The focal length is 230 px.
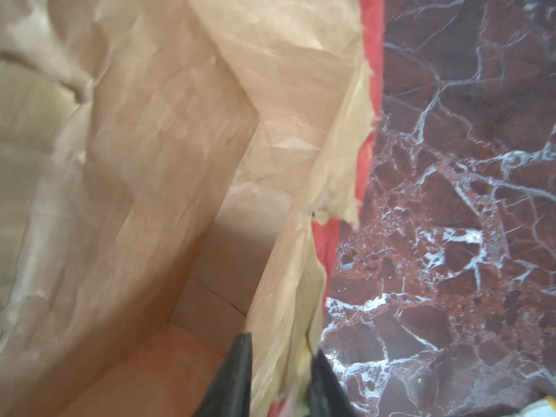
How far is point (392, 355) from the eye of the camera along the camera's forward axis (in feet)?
1.09

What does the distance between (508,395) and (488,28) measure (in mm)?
464

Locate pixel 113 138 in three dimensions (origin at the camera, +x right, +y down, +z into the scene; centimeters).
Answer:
(-8.8, -3.5, 12.4)

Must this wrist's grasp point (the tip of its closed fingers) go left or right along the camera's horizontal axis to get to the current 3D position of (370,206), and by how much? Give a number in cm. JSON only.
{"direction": "right", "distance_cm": 13.2}

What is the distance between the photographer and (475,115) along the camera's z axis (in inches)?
12.70

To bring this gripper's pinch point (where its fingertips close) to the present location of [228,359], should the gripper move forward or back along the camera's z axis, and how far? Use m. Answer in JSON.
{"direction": "back", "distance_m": 0.018}

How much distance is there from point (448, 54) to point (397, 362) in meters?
0.40

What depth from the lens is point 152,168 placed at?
0.17 metres

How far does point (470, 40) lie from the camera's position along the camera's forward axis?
32.2 cm

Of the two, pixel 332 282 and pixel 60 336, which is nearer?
pixel 60 336

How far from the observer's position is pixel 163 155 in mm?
171

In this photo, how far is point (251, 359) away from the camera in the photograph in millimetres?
85

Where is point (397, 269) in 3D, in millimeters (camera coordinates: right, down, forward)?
(168, 80, 332)

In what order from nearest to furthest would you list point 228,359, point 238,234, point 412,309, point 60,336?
point 228,359, point 60,336, point 238,234, point 412,309

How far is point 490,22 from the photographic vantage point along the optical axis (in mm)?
320

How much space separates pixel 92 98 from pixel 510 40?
1.563 feet

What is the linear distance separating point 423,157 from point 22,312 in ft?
1.35

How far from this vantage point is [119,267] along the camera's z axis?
0.18 meters

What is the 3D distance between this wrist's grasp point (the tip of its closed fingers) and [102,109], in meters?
0.13

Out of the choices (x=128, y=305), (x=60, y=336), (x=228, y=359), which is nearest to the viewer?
(x=228, y=359)

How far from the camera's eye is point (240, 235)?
1.013 feet

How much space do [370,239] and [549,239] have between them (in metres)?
0.23

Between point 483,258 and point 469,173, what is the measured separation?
0.11 meters

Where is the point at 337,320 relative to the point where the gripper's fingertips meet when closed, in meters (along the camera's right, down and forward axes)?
(0.087, 0.100, 0.243)

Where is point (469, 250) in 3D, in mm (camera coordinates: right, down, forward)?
(263, 53, 325)

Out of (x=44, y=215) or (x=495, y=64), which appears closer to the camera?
(x=44, y=215)

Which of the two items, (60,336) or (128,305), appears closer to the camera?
(60,336)
